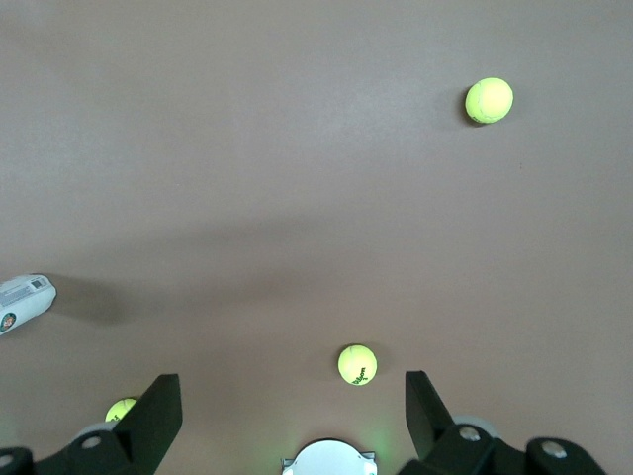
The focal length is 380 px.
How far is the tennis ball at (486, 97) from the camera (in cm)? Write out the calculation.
Actual size ≈ 6.7 cm
Endpoints: (473, 85), (505, 116)
Apparent size = √((505 − 473)² + (116 − 85)²) = 45 px
Depth = focal length × actual size ÷ apparent size = 380 × 6.7 ÷ 45 = 56.6 cm
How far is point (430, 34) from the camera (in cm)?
59.2
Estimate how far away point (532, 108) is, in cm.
61.4
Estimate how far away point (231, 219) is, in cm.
66.1
